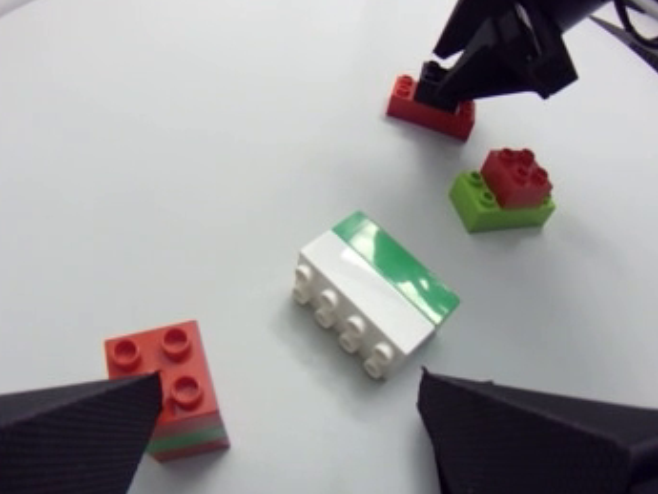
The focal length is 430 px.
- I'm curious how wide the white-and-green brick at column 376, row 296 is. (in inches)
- 2.5 inches
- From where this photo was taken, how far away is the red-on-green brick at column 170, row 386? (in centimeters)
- 11.9 centimeters
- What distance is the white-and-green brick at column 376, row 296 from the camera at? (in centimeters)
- 17.4 centimeters
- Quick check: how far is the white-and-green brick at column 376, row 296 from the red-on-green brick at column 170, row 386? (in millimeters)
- 92 millimeters
